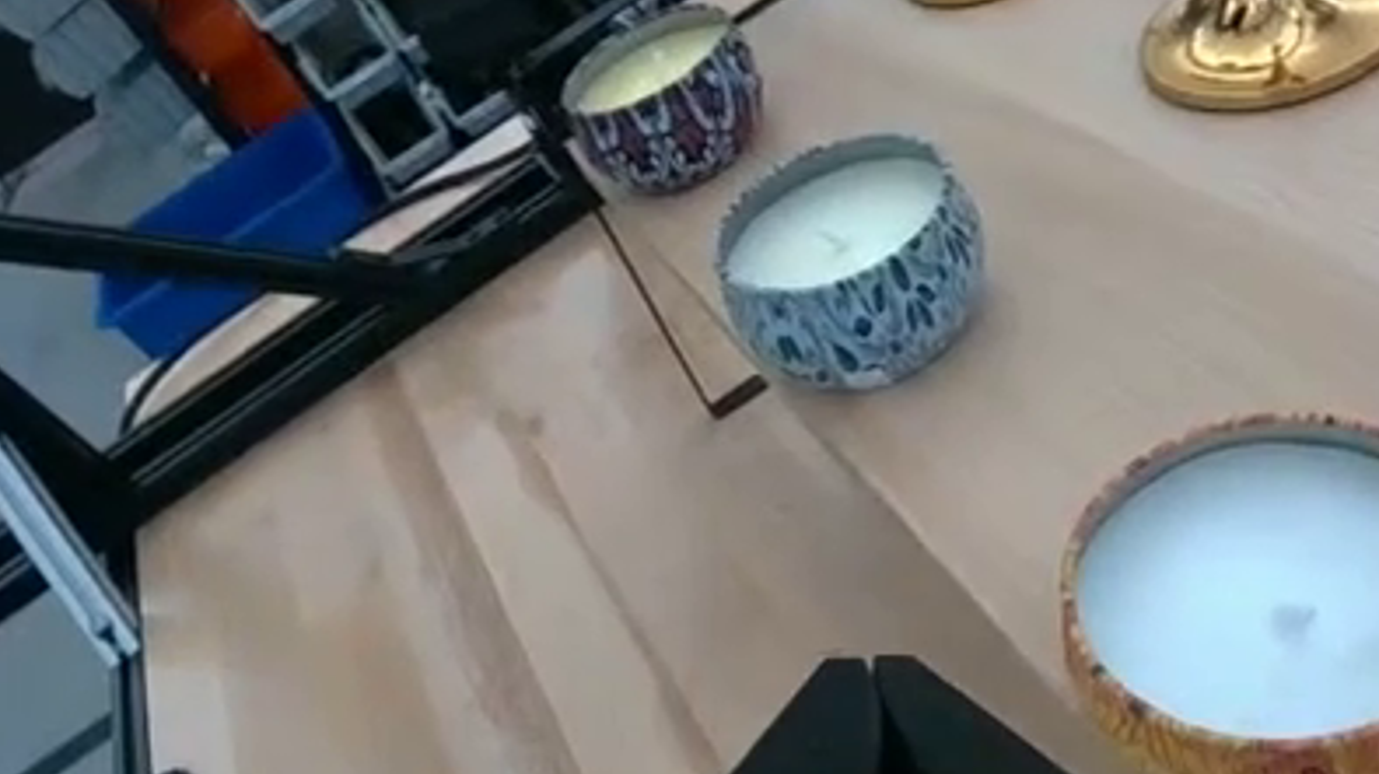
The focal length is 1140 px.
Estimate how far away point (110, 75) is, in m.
2.419
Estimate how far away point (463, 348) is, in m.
0.657
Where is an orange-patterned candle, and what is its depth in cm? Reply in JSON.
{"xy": [1289, 604], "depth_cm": 15.9}
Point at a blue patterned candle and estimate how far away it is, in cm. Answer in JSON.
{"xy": [855, 232], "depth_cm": 26.0}
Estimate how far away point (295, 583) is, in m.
0.579
